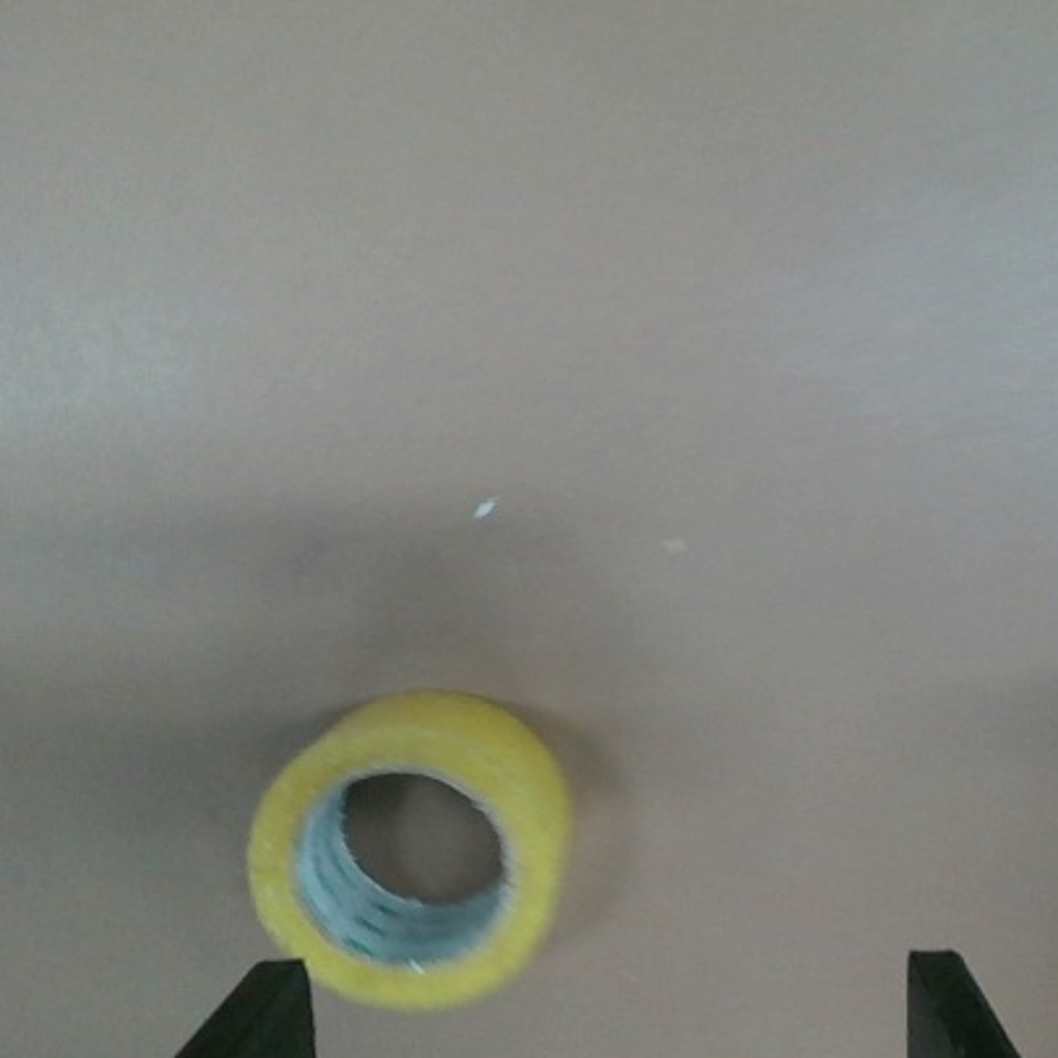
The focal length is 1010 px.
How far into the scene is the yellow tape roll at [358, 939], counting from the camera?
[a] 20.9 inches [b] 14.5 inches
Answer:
b
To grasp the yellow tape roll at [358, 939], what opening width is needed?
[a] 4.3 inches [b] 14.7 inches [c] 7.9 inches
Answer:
a
